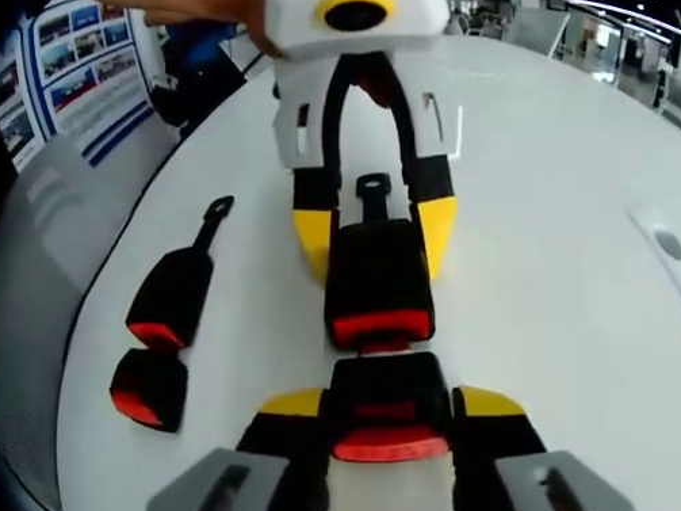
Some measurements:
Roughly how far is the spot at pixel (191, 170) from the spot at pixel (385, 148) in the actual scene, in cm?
~27.4 cm

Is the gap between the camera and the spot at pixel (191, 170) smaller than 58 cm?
yes

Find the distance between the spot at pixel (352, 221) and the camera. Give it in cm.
20.9 cm, roughly.

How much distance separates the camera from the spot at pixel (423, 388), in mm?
I'd estimate 100 mm.

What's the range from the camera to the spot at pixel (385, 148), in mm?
About 278 mm.

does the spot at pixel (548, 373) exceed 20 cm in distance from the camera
no

